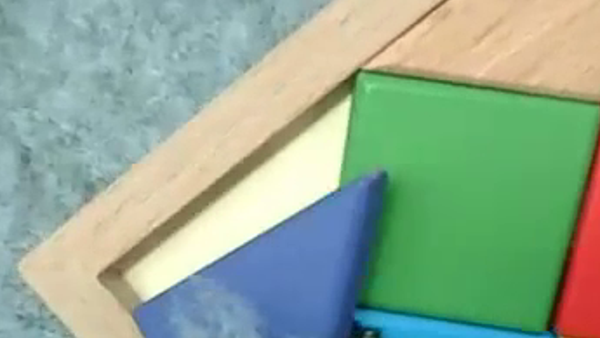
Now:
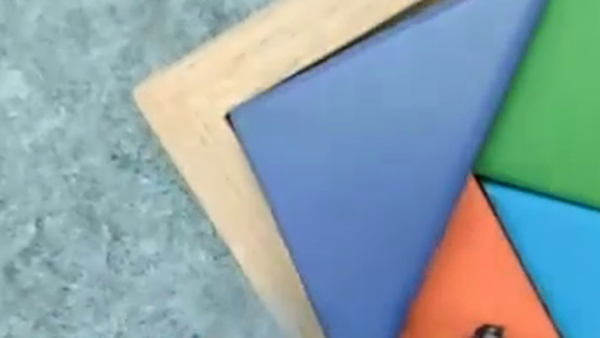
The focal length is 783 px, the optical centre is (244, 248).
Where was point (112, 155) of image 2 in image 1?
[18, 317]
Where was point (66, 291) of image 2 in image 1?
out of view
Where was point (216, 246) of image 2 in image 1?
out of view
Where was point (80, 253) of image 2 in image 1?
out of view
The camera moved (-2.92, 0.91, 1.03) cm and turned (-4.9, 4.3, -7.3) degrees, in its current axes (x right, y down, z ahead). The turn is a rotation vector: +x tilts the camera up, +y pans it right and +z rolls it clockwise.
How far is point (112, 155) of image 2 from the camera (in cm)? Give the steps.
In image 1: (18, 317)
Lens distortion: small
With the camera's turn undone = (18, 317) rotated by (4.9, -4.3, 7.3) degrees = (-49, 217)
Disparity in x = -49 - 112 = -161 px
Pixels from centre = -49 - 244 = -293 px
Depth = (focal length × move right - pixels from centre × move ahead) / disparity = (783 × (-2.92) - (-293) × 1.03) / (-161) = (-2286.36 - (-301.79)) / (-161) = -1984.57 / (-161) = 12.3 cm
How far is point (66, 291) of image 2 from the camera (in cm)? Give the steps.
In image 1: out of view, so can't triangulate
Estimated depth ≈ 13.2 cm
